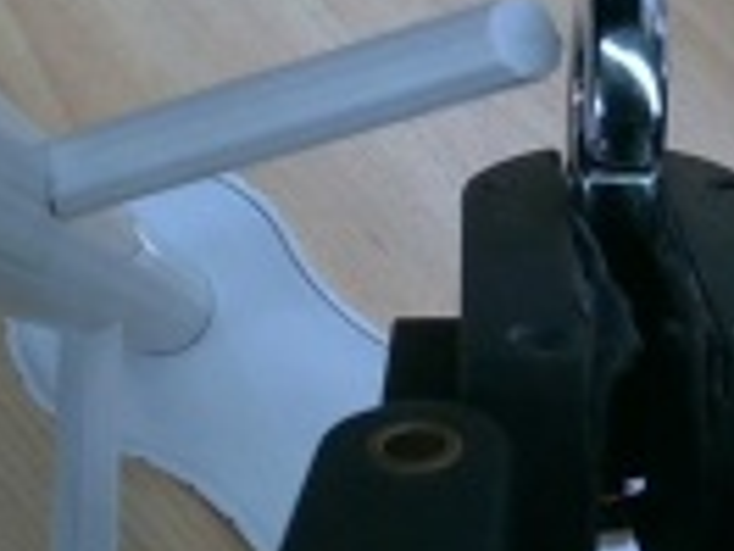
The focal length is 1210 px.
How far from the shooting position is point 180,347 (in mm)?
238

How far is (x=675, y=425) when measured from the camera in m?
0.086

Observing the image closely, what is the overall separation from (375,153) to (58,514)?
9.5 cm

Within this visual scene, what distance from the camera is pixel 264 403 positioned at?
0.239 meters

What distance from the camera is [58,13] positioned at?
10.27 inches

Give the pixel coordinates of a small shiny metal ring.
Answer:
(614, 64)

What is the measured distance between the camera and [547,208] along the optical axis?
10.5cm

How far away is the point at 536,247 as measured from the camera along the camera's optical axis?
9.4 centimetres

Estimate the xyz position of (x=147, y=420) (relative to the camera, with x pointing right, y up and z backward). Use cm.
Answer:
(-4.1, -2.7, -23.9)

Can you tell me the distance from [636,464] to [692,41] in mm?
185

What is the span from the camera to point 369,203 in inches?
10.08

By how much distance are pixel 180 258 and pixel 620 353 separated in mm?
152

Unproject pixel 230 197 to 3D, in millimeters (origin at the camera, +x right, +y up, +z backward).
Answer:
(-26, 16, -244)

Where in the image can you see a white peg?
(297, 108)

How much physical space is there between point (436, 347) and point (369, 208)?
0.162m

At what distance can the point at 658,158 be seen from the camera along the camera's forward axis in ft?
0.327

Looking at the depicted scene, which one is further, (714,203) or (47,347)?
(47,347)
